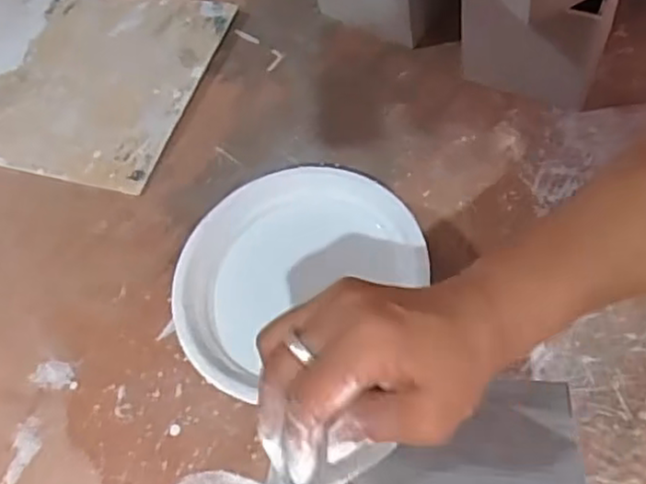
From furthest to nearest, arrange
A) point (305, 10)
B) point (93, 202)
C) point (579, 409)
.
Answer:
point (305, 10), point (93, 202), point (579, 409)

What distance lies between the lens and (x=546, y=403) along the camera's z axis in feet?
1.180

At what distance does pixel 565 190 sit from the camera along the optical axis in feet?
1.729

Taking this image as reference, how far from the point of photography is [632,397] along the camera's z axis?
1.480 feet

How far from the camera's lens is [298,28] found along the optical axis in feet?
2.169

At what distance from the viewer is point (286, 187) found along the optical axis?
51.2 centimetres

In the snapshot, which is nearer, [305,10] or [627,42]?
[627,42]

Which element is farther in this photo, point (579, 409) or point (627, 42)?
point (627, 42)

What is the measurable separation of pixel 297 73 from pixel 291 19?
0.261ft

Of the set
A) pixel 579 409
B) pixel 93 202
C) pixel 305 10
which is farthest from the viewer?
pixel 305 10

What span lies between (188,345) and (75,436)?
0.111 m

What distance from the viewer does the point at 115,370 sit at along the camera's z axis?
0.524 metres

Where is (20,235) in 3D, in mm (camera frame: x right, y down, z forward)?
(-250, -9, 593)

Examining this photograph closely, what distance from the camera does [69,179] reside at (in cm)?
61.7

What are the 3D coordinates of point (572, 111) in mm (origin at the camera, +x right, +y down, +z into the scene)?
(216, -112, 557)

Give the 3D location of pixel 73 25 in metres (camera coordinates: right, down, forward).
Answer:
(-0.261, -0.230, 0.713)

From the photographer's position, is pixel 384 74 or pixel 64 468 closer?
pixel 64 468

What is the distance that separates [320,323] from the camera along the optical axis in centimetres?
30.2

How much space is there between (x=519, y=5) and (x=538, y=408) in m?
0.303

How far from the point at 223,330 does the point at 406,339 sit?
224mm

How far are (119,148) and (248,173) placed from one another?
12.4 cm

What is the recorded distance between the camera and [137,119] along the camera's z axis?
624 mm

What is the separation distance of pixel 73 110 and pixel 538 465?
0.515 meters
